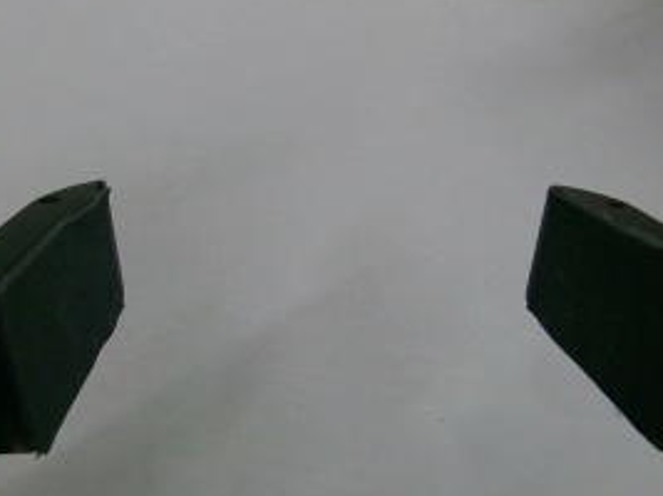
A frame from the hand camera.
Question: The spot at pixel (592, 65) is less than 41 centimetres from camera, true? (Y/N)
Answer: Y

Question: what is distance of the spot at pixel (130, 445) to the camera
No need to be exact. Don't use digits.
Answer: thirteen centimetres

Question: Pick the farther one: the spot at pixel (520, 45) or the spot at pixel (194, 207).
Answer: the spot at pixel (520, 45)

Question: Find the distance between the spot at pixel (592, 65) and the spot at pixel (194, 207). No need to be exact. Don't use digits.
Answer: nineteen centimetres

